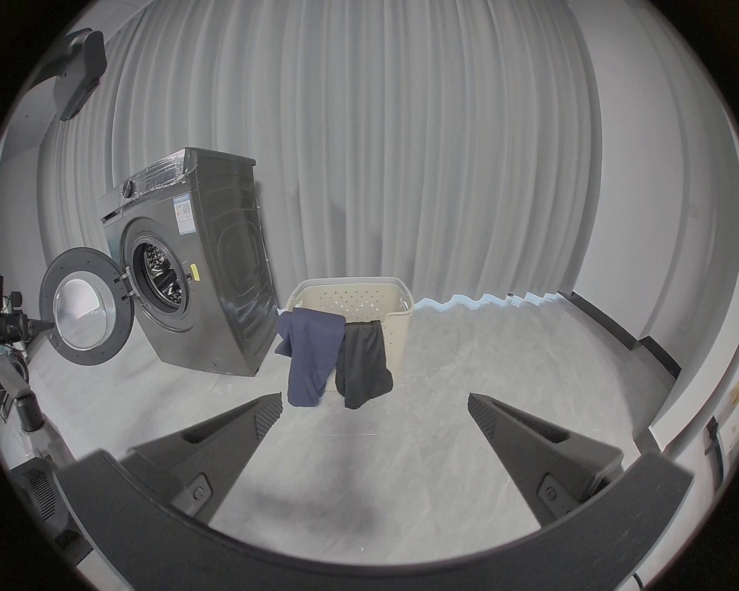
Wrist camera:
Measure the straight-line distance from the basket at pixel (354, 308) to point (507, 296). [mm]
Just about 1190 mm.
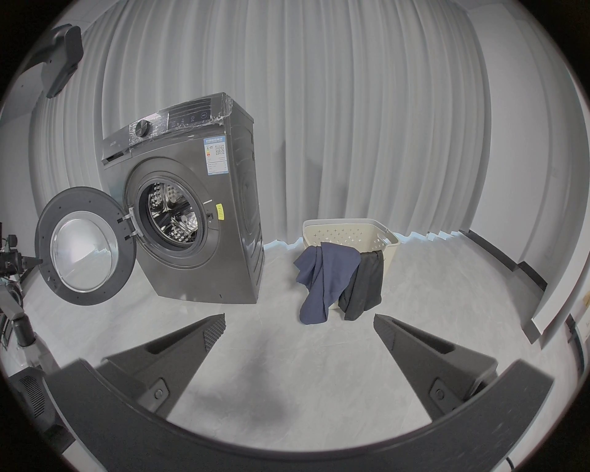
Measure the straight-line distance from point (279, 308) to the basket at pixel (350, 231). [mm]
Just about 510 mm.
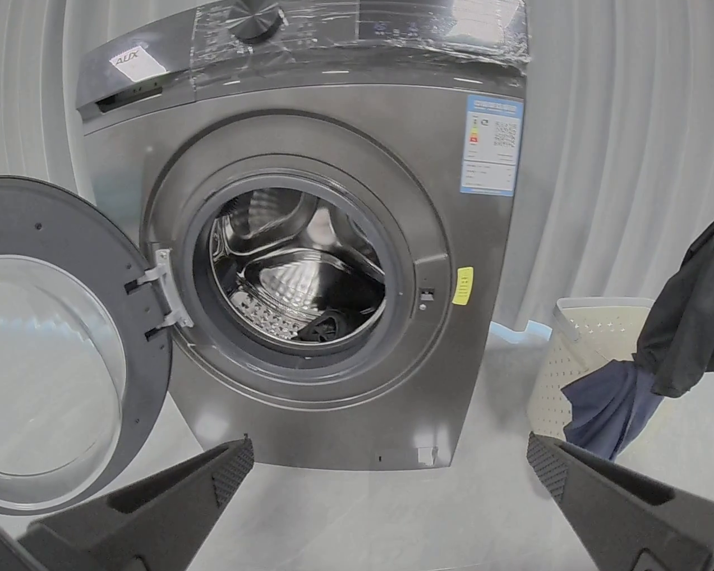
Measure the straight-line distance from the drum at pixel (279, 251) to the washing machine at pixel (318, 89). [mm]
Just about 458 mm.
